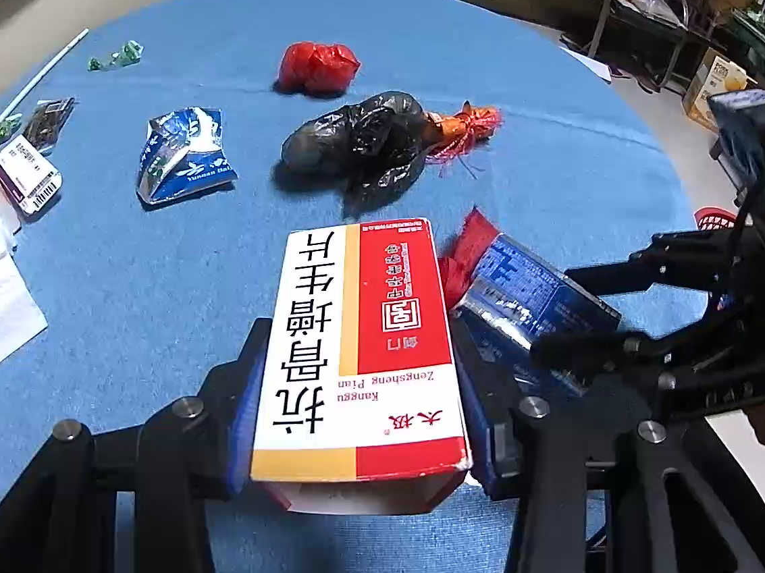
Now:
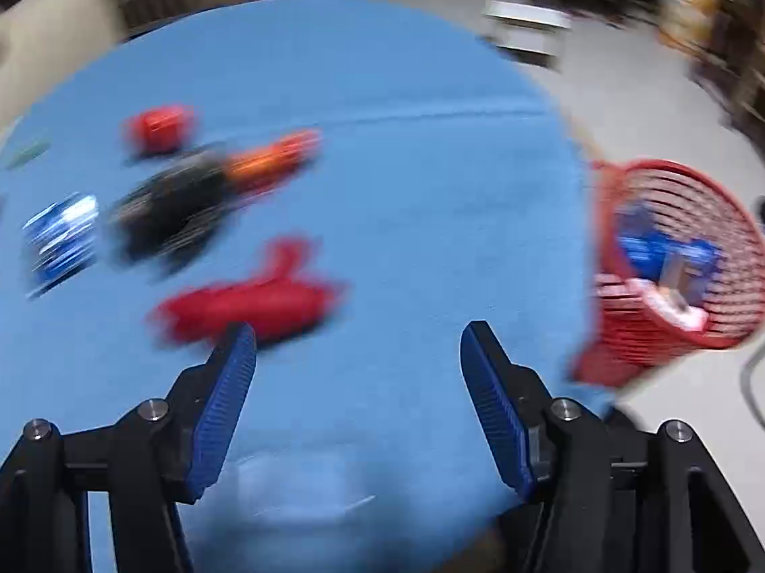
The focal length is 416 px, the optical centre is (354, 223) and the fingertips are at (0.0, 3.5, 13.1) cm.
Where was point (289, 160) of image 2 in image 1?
[479, 132]
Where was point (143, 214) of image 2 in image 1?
[335, 141]
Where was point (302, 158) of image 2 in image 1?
[488, 134]
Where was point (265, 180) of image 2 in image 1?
[454, 144]
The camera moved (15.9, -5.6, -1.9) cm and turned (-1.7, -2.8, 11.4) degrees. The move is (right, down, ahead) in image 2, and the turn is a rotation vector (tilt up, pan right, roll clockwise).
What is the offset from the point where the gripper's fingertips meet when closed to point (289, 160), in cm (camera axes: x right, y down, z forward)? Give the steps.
Match in image 1: (479, 132)
Lens distortion: small
With the camera's turn undone = (479, 132) rotated by (1.7, 2.8, -11.4) degrees = (480, 92)
Parallax in x = 480 − 289 = 191 px
Pixels from centre = 480 − 354 = 126 px
Depth = (focal length × move right − pixels from centre × move ahead) / parallax = (416 × 15.9 − 126 × (-1.9)) / 191 = (6614.4 − (-239.4)) / 191 = 6853.8 / 191 = 35.9 cm
Right of the camera ≈ -5.7 cm
Down from the camera ≈ -5.6 cm
From the fingertips = (right, down, depth) − fingertips = (-5.7, -5.6, 35.9) − (0.0, 3.5, 13.1) = (-5.7, -9.1, 22.8) cm
If I closed now, would that point be between the fingertips? no
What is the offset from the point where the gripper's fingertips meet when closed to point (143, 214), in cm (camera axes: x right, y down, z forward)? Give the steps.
Match in image 1: (335, 141)
Lens distortion: too large to triangulate
Depth ≈ 29.8 cm
Right of the camera ≈ -16.7 cm
Down from the camera ≈ -0.7 cm
From the fingertips = (right, down, depth) − fingertips = (-16.7, -0.7, 29.8) − (0.0, 3.5, 13.1) = (-16.7, -4.2, 16.7) cm
If I closed now, would that point be between the fingertips? no
